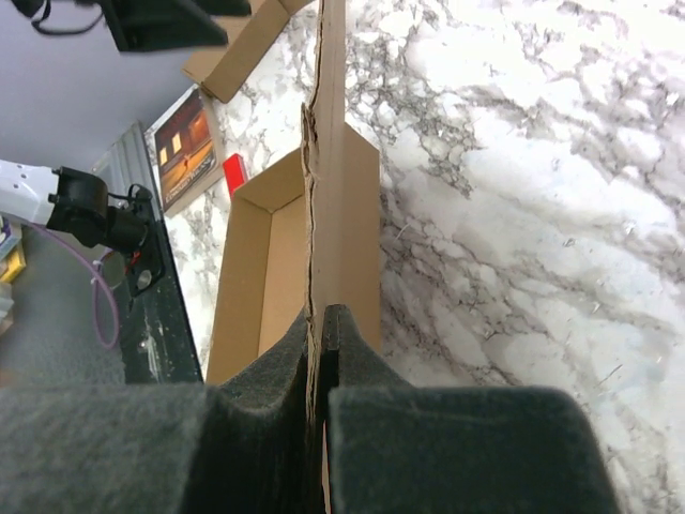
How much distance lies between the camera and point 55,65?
704mm

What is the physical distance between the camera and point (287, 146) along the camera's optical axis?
1.913 feet

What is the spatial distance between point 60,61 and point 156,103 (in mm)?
165

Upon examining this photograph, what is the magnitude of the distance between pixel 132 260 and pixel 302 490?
0.680 m

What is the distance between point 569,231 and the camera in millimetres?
363

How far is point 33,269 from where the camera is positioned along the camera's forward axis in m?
0.838

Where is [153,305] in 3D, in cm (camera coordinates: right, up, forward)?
(-27.8, -6.8, 61.1)

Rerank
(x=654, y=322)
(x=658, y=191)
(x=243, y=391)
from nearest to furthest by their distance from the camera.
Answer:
1. (x=243, y=391)
2. (x=654, y=322)
3. (x=658, y=191)

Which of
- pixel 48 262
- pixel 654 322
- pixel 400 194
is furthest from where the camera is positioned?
pixel 48 262

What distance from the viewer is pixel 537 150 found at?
0.402 meters

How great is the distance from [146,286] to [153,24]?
0.401 m

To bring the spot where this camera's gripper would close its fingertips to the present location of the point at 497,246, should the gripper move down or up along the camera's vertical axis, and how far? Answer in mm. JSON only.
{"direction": "up", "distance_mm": 29}

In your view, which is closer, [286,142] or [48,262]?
[286,142]

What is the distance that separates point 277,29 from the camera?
680 millimetres

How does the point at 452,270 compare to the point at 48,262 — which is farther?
the point at 48,262

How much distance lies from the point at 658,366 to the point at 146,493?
1.213ft

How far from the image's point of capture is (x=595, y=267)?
34.4 cm

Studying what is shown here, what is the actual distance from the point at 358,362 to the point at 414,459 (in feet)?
0.199

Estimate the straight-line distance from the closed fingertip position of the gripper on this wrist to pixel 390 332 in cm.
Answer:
27.6

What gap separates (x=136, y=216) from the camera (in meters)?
0.658

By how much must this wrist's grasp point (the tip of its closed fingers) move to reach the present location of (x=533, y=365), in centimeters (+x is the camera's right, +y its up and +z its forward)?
(16.1, -6.9, 19.3)

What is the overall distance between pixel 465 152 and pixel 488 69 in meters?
0.105

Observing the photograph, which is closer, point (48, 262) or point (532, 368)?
point (532, 368)

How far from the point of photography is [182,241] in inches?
24.81

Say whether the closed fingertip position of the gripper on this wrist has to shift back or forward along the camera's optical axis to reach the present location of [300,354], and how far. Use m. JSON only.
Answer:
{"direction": "back", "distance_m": 0.054}

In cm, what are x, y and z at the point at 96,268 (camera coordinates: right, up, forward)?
(-42.5, -1.6, 71.7)

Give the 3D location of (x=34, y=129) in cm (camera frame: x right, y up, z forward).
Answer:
(-56.9, 23.9, 76.5)
